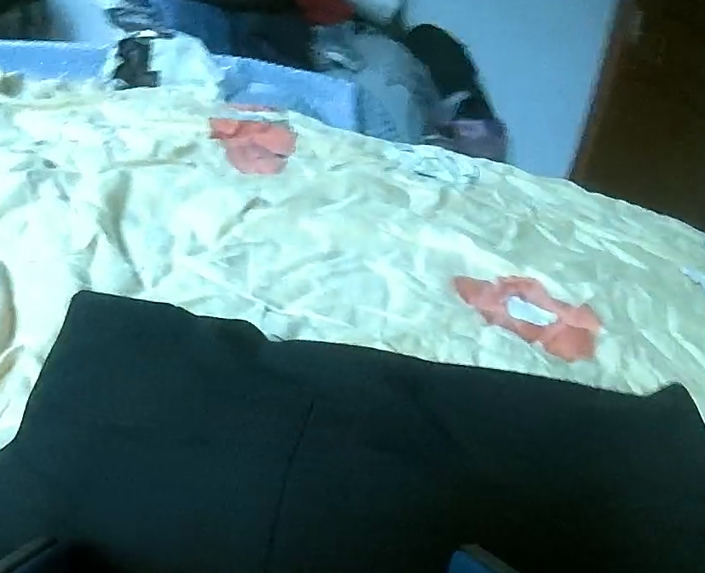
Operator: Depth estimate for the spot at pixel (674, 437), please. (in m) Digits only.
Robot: 0.25
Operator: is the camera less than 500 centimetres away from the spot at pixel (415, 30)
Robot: Yes.
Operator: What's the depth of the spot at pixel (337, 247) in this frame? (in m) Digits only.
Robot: 0.40
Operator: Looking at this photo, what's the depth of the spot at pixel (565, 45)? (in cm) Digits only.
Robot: 231
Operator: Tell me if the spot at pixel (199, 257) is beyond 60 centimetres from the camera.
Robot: No.
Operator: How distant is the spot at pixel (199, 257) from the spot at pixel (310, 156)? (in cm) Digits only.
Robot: 26
